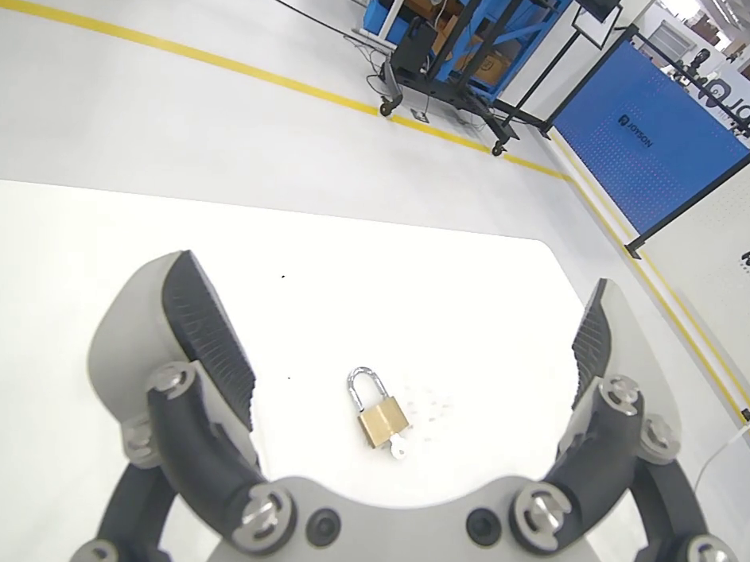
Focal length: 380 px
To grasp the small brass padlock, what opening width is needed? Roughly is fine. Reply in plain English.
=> 4cm, roughly.
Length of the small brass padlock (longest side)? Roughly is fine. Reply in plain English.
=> I'd put the small brass padlock at 10cm.
